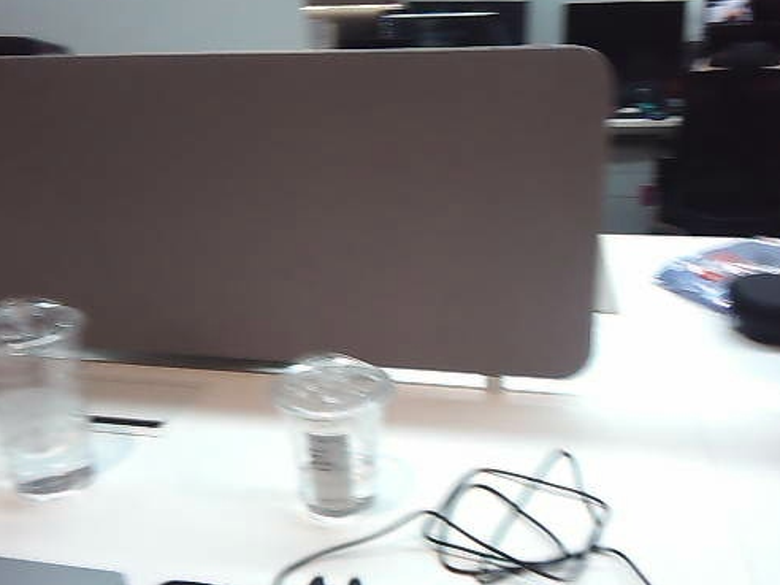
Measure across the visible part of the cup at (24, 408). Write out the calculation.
True size ≈ 16.6 cm
Edge pixels: (16, 298), (31, 497)
Size in pixels = √((31 - 16)² + (497 - 298)²) = 200 px
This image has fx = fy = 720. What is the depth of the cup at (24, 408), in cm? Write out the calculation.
Depth = focal length · true size / size in pixels = 720 · 16.6 / 200 = 59.8 cm
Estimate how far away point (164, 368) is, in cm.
85.1
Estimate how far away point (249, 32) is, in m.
2.24
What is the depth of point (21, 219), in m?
0.80
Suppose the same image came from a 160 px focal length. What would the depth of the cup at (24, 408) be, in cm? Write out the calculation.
Depth = focal length · true size / size in pixels = 160 · 16.6 / 200 = 13.3 cm
